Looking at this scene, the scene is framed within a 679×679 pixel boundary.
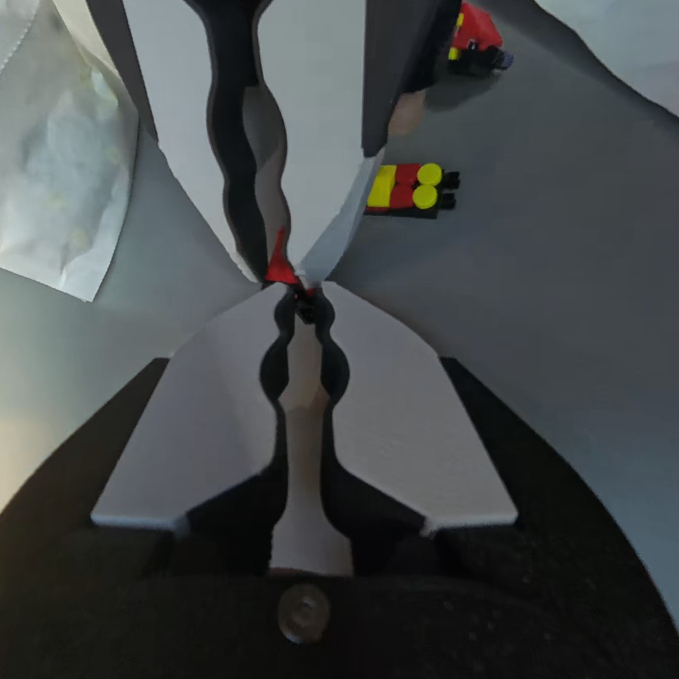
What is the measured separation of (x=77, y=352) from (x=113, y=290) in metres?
0.033

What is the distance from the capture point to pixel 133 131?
20.3 cm

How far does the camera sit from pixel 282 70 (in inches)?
3.91

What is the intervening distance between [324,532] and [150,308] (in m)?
0.117

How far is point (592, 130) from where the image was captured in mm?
143

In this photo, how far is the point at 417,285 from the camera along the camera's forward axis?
150mm

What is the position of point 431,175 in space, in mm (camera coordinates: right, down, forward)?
(31, -57, 147)

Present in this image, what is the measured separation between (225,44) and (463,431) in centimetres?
10.8

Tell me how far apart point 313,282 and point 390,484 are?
0.088 meters

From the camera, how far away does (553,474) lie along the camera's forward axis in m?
0.074

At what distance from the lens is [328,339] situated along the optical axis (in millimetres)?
103

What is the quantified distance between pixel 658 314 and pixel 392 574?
0.113m

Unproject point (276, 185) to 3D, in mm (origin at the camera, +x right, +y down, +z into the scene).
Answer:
(-28, -66, 179)

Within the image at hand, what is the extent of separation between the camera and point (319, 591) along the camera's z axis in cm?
5.3

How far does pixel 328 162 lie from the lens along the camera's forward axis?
0.361ft

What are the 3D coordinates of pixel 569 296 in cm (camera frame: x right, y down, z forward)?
(6.9, -1.3, 13.5)

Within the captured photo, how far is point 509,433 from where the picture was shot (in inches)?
3.17

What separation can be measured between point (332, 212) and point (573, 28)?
0.366ft
